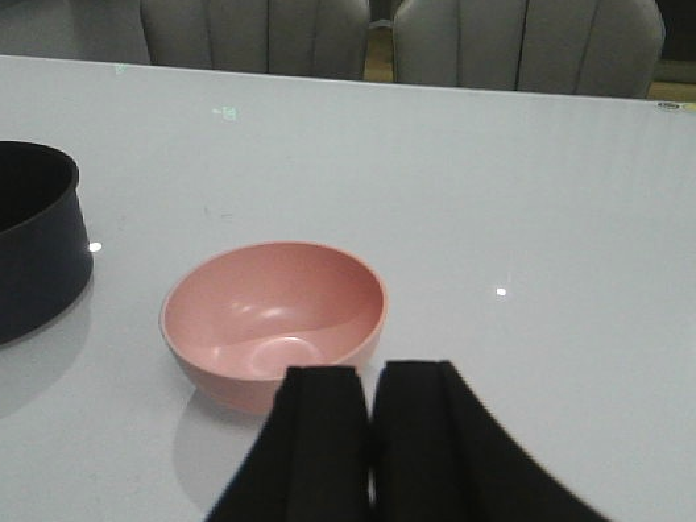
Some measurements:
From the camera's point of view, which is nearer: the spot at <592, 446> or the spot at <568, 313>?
spot at <592, 446>
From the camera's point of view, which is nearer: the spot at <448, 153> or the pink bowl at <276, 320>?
pink bowl at <276, 320>
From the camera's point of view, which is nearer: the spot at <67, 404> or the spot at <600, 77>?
spot at <67, 404>
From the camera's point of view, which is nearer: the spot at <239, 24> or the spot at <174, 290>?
spot at <174, 290>
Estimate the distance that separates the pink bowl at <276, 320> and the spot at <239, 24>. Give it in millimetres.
1080
